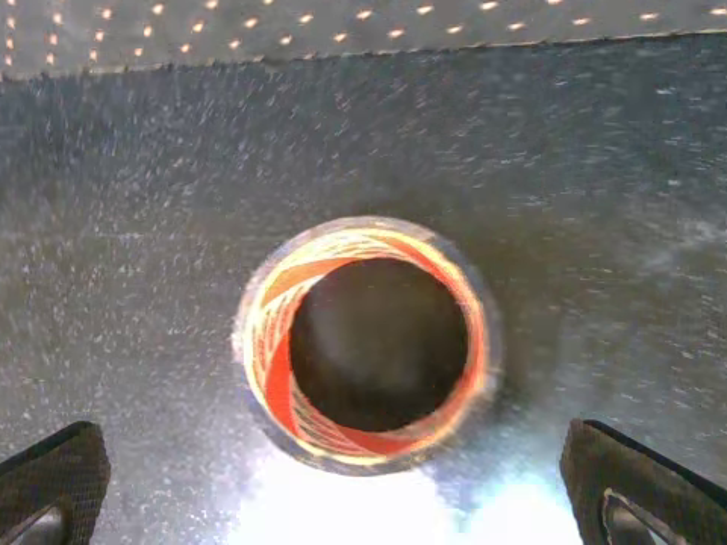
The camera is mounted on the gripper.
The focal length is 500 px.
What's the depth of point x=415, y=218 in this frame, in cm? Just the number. 22.4
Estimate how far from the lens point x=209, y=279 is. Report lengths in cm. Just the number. 23.6
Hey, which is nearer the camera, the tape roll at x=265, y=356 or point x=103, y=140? tape roll at x=265, y=356
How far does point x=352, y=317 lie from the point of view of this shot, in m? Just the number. 0.222
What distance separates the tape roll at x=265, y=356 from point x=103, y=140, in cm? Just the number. 16.0
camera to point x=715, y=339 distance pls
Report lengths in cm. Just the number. 19.9
